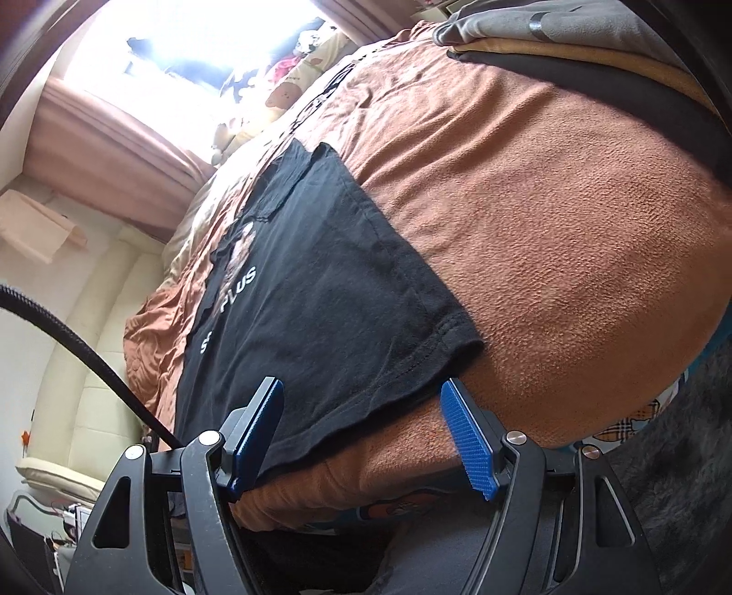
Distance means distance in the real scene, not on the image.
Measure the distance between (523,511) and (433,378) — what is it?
0.230 ft

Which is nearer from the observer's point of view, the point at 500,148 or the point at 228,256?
the point at 500,148

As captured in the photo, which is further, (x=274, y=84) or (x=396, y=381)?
(x=274, y=84)

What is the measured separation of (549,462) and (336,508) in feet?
0.458

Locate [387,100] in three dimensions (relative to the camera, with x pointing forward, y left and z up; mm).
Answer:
(304, -37, 279)

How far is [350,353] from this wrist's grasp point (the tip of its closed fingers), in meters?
0.030

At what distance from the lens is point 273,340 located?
0.738ft

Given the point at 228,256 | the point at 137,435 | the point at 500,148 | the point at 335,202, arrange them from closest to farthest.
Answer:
the point at 500,148 < the point at 335,202 < the point at 228,256 < the point at 137,435

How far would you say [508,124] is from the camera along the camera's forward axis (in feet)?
0.439

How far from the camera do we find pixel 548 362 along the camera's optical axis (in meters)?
0.086

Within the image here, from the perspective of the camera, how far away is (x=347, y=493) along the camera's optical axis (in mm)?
135

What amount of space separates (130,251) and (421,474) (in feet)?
7.230

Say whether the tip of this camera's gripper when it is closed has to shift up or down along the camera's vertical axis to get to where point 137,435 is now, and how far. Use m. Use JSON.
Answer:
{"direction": "down", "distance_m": 0.496}

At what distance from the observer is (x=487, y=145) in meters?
0.142

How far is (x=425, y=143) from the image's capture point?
0.184m

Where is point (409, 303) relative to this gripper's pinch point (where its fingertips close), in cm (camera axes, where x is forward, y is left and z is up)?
(0.9, -2.3, 4.0)

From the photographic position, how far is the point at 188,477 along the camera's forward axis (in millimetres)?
55

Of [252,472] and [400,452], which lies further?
[400,452]

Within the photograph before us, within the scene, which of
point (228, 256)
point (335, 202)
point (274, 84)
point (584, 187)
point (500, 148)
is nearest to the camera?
point (584, 187)

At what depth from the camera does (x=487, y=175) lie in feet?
0.446

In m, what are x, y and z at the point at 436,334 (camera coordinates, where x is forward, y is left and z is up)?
(0.119, -0.032, -0.010)

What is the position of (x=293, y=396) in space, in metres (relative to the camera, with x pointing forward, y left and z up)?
(0.179, 0.043, -0.056)

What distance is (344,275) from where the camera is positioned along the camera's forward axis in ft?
0.622

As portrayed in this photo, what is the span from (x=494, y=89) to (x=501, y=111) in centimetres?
3.2

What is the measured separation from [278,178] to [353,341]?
0.478 m

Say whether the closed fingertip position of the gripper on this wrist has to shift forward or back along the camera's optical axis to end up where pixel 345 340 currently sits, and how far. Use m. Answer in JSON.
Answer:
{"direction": "forward", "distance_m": 0.035}

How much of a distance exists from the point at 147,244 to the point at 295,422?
2.133 metres
